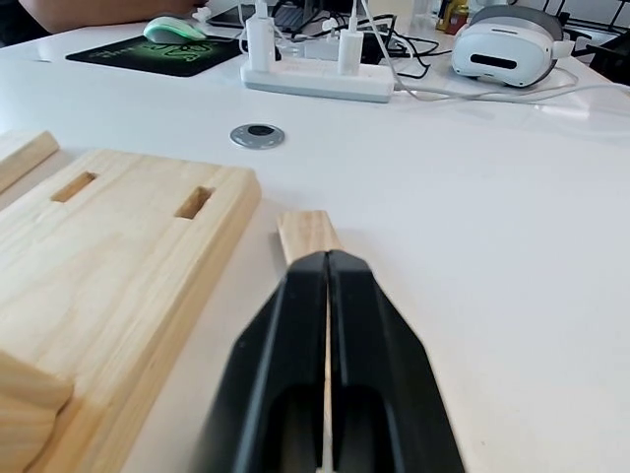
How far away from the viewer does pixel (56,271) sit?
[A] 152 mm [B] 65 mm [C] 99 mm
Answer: A
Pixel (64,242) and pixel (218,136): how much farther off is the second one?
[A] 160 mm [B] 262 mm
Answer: A
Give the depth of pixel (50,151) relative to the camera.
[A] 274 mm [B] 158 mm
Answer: A
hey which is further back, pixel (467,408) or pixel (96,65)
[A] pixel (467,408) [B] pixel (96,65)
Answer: B
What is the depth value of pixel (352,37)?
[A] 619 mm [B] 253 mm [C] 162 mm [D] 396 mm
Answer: D
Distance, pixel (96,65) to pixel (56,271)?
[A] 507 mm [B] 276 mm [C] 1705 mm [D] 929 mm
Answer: A
